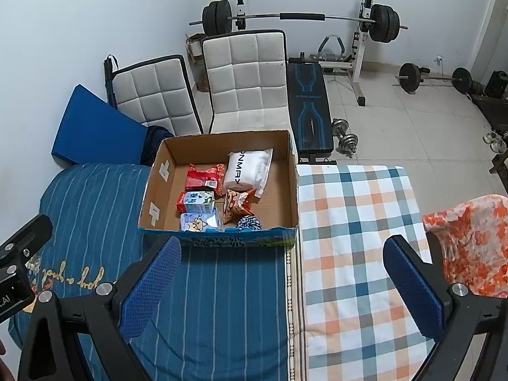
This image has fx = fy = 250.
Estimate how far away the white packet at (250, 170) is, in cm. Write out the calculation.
Physical span ≈ 10.2 cm
Opposite edges: (227, 166), (268, 173)
Apparent span = √((268 - 227)² + (173 - 166)²) = 42 px
Distance from the camera = focal length × physical span / apparent span = 250 × 10.2 / 42 = 60.7 cm
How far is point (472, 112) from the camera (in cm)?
197.8
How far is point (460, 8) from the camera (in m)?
1.563
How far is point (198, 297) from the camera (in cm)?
45.6
